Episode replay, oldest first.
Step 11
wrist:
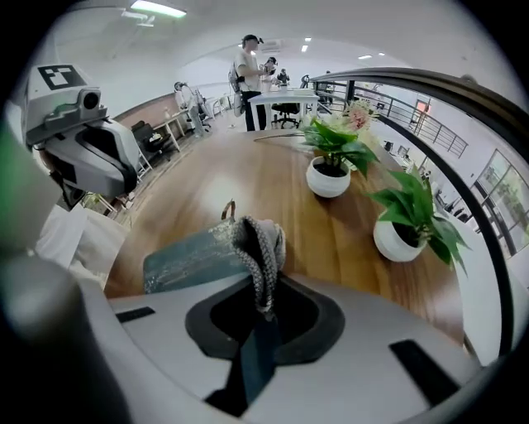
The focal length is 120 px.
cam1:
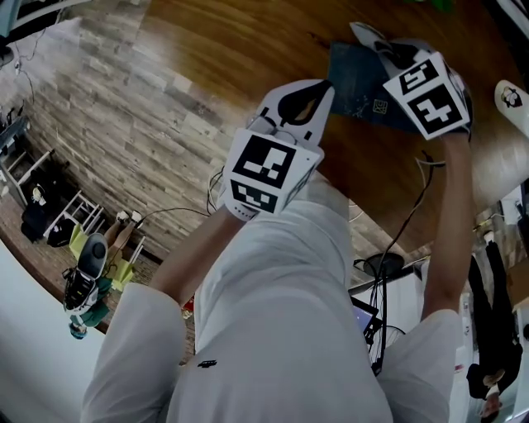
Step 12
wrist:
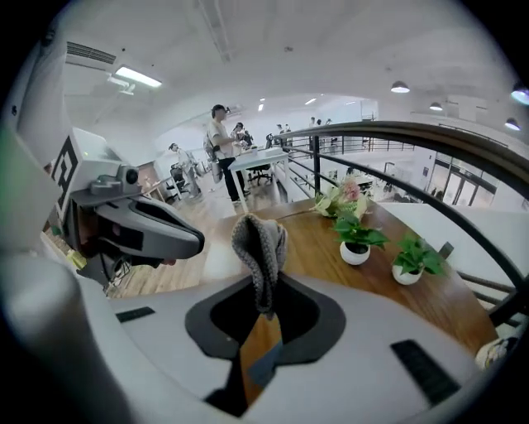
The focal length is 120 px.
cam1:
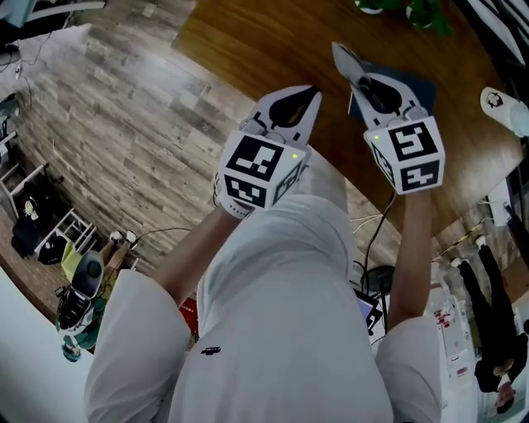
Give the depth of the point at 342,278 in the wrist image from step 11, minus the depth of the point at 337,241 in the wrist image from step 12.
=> -179 millimeters.
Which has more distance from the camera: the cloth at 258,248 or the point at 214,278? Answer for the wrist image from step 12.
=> The point at 214,278.
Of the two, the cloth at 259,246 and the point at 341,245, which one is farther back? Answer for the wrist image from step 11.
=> The point at 341,245.
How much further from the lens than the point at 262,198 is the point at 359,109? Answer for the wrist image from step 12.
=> Roughly 847 millimeters.
